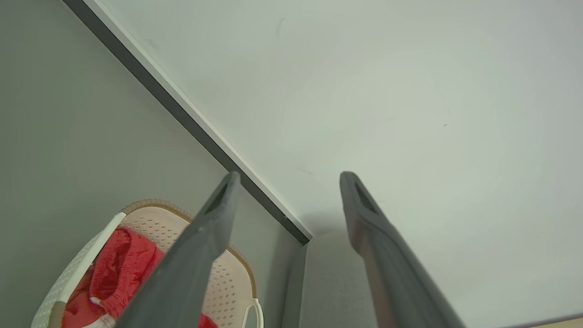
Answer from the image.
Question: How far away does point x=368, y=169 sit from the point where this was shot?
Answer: 77.4 cm or so.

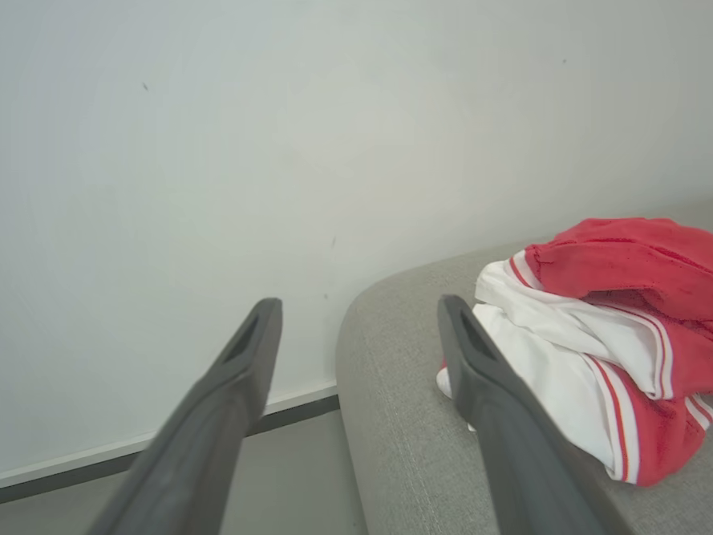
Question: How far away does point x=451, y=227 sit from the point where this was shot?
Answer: 66.9 cm or so.

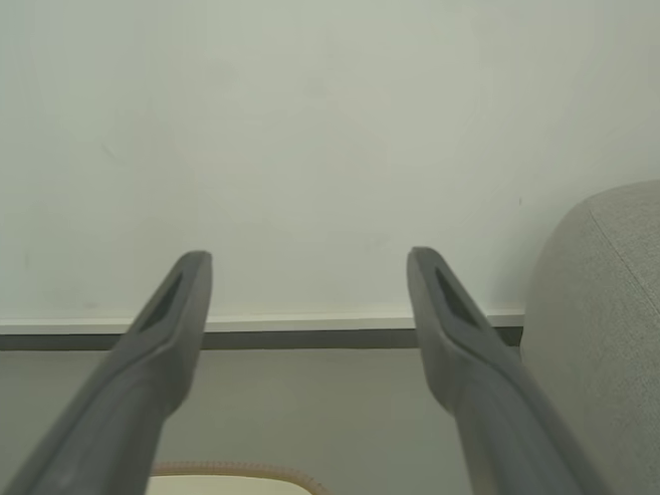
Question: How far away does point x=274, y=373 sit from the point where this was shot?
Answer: 82.3 cm or so.

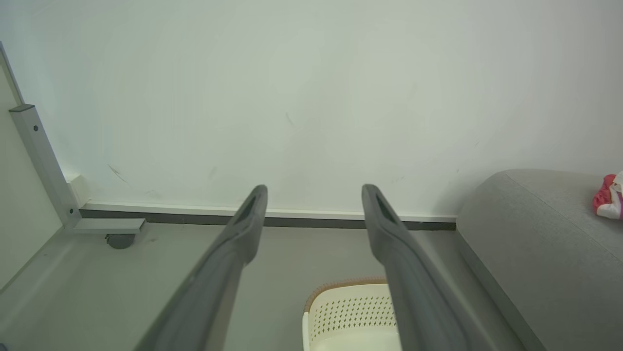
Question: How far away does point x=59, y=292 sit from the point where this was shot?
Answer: 53.5 cm or so.

